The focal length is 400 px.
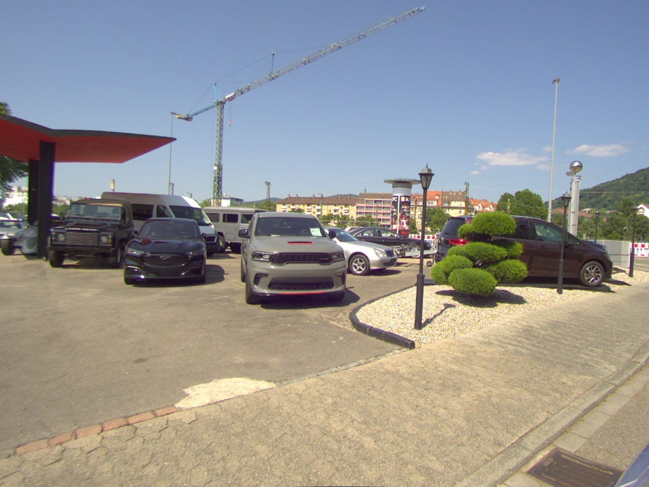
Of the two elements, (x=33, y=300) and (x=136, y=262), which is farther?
(x=136, y=262)

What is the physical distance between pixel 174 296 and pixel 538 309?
6972 millimetres

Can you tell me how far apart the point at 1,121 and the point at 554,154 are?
24877mm

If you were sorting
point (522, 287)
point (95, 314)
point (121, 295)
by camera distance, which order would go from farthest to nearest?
point (522, 287) → point (121, 295) → point (95, 314)

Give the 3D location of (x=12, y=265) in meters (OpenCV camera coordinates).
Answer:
(-8.97, 0.60, 12.02)

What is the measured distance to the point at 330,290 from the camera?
23.9ft

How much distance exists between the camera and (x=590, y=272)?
9639 millimetres

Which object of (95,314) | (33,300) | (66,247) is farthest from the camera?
(66,247)

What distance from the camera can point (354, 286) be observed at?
32.6 feet

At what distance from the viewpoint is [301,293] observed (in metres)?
7.09

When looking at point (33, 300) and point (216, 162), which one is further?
point (216, 162)

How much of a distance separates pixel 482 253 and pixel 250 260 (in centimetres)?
417

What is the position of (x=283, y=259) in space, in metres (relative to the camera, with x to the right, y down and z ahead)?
(-0.71, 0.27, 7.18)

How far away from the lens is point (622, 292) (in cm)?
951

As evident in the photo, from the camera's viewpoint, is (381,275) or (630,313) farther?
(381,275)

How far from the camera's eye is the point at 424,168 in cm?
564

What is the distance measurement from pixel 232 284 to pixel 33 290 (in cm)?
405

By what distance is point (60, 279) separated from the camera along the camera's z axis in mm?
10364

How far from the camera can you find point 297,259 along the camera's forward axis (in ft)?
23.8

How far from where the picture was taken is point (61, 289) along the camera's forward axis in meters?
8.90

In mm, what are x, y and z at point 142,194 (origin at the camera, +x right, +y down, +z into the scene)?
(-7551, -1986, 17135)

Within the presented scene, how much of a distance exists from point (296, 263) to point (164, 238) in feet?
15.5

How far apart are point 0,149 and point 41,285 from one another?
10264 millimetres
